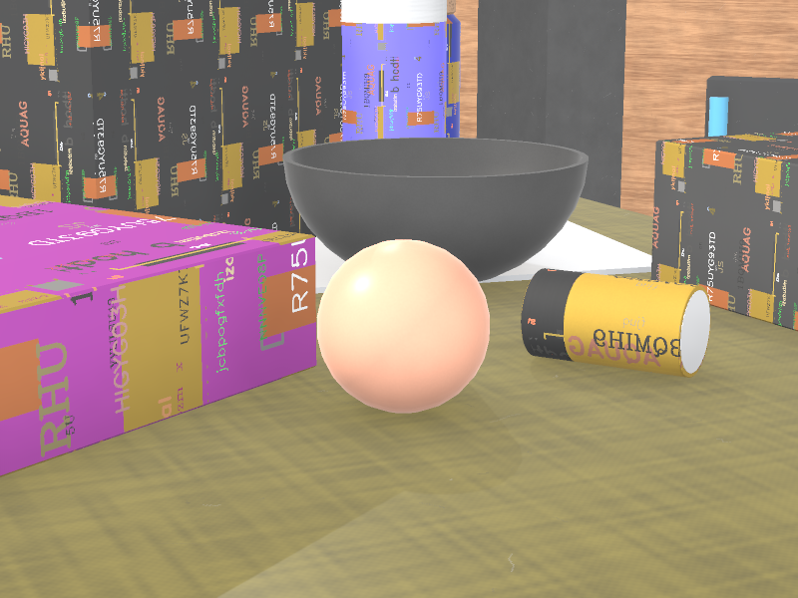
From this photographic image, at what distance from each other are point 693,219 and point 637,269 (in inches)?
2.71

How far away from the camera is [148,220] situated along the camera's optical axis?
0.608 meters

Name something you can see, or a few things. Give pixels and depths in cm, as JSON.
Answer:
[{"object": "battery", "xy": [616, 321], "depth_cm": 57.2}]

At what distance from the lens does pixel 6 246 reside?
0.557 meters

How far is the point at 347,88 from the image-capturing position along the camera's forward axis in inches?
36.41

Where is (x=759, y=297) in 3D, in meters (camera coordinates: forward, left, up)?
(0.662, -0.147, 0.001)

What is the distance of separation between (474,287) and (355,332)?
0.042 m

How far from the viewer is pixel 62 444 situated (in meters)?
0.488

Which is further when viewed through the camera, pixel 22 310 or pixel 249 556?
pixel 22 310

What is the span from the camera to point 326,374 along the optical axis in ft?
1.908

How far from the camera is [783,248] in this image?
2.122ft

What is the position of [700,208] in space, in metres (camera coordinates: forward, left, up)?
(0.689, -0.128, 0.038)

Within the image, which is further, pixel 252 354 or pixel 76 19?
pixel 76 19

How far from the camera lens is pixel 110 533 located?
426 millimetres

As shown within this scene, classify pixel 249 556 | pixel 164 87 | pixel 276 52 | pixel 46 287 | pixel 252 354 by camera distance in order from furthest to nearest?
pixel 276 52 > pixel 164 87 > pixel 252 354 > pixel 46 287 > pixel 249 556

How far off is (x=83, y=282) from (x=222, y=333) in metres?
0.061

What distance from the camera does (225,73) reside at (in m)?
0.750

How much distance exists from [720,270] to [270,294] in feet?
0.707
